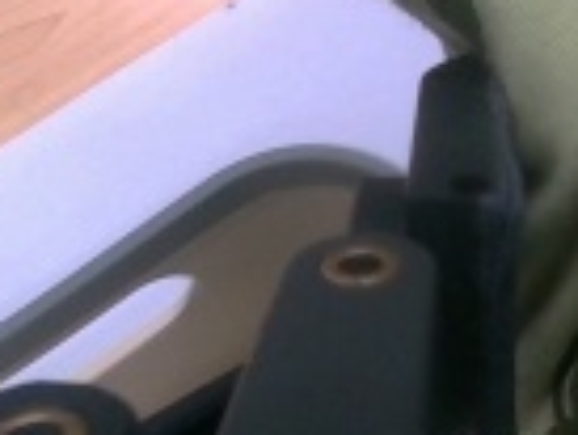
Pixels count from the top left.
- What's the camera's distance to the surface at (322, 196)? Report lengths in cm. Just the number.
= 22.1
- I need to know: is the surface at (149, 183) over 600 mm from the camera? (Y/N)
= N
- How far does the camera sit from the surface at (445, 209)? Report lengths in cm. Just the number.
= 8.5
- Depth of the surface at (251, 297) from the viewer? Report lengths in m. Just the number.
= 0.243
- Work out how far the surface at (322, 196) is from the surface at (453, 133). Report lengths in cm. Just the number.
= 12.5
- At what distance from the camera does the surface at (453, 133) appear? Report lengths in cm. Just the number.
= 9.6
